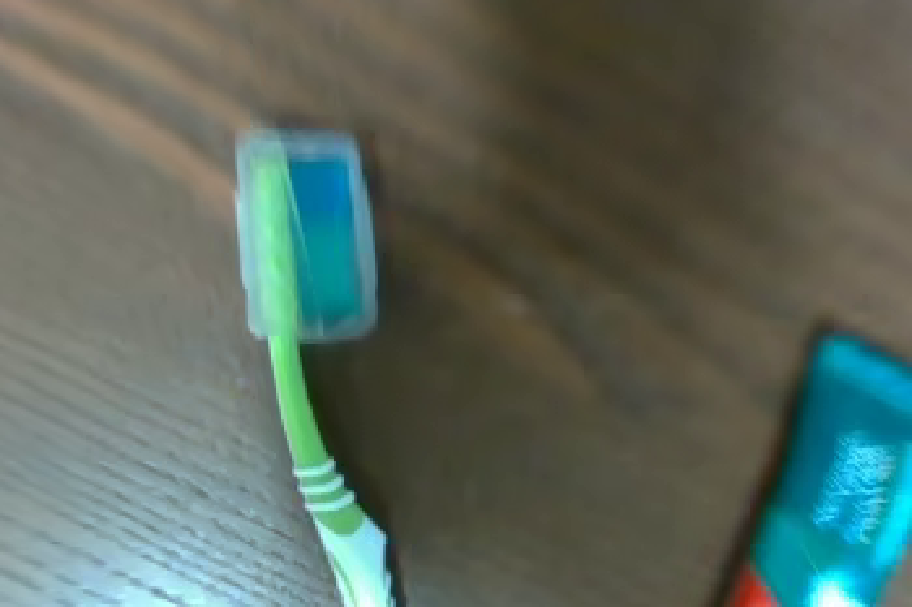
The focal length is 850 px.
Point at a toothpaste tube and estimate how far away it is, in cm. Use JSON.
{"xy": [882, 415], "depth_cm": 16.6}
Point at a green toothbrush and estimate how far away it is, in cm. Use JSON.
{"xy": [303, 238], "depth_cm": 14.8}
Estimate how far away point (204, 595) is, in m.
0.167
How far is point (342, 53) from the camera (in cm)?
16.1
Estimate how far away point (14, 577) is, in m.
0.163
